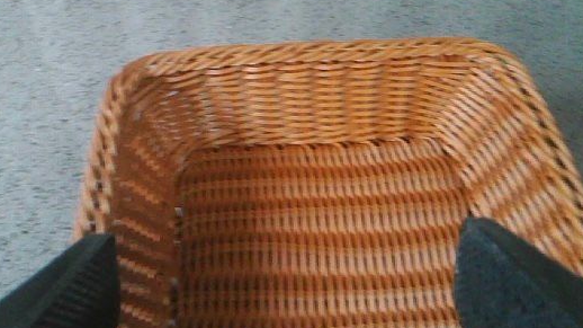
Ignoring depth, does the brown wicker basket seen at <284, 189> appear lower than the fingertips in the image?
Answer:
No
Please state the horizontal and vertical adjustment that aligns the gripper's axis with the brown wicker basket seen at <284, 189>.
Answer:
Left by 0.7 centimeters, down by 8.1 centimeters
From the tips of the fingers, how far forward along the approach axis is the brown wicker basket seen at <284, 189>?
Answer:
19.7 centimeters
